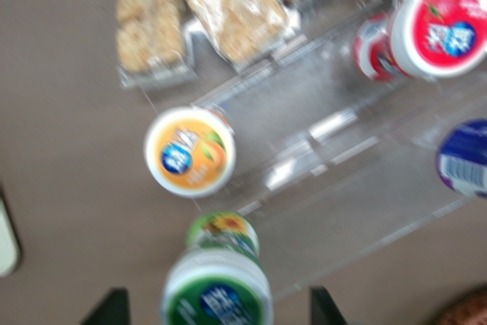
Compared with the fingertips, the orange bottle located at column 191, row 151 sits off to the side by 0.8 in to the left.
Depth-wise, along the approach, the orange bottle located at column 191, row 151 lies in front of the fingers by 1.6 in.
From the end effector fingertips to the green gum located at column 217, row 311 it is 0.5 in.
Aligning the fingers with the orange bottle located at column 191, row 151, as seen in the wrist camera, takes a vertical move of 2.7 in up.
